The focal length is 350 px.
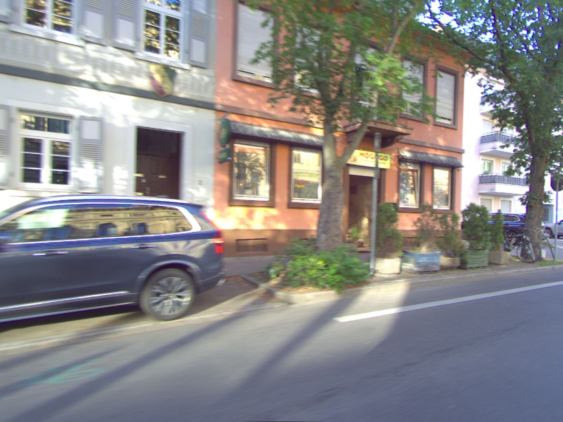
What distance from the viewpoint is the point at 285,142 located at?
10.9m

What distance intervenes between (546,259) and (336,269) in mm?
9820

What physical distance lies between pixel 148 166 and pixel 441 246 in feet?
29.9

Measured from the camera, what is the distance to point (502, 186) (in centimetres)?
2333

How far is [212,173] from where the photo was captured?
9991 mm

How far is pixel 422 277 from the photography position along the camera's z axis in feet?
27.9

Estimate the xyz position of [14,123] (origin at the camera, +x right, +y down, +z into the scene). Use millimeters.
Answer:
(-5984, -1883, 7836)

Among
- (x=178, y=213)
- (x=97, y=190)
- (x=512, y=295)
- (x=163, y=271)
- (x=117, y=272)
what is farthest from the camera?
(x=97, y=190)

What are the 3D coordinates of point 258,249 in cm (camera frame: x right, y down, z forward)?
(-73, 116, 1075)

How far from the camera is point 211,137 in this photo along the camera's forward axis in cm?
994

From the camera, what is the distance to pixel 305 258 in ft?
23.1

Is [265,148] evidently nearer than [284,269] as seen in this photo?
No

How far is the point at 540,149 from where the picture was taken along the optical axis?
36.6 ft

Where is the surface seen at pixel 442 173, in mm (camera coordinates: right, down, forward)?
(7209, -1609, 15469)

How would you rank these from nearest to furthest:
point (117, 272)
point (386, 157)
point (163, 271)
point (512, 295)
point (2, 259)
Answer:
point (2, 259) < point (117, 272) < point (163, 271) < point (512, 295) < point (386, 157)

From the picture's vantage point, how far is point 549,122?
1147 cm

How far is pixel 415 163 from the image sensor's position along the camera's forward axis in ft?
46.3

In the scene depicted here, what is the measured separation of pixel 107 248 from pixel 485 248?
11.1m

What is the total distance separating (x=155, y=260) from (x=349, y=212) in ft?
34.7

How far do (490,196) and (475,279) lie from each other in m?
18.7

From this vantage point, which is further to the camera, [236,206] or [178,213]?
[236,206]

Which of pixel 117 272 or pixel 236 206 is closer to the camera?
pixel 117 272

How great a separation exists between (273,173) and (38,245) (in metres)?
7.31
